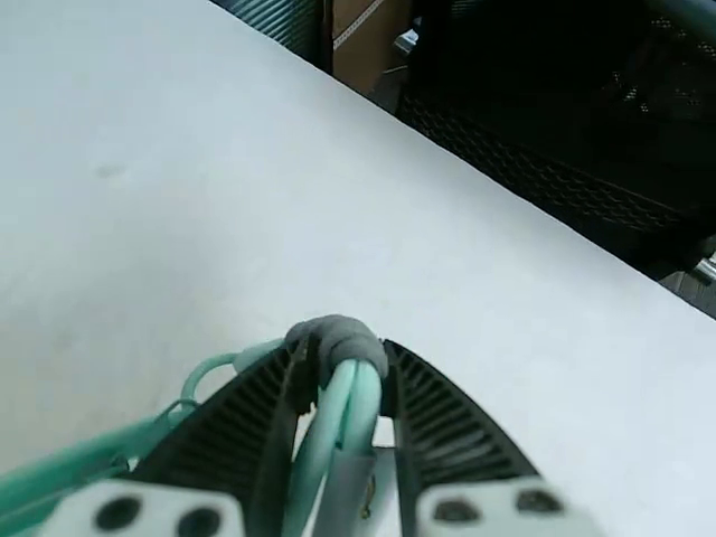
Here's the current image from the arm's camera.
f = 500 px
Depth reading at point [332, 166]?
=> around 17.4 inches
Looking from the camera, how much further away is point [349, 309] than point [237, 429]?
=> around 11.4 inches
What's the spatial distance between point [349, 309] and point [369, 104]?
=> around 8.4 inches
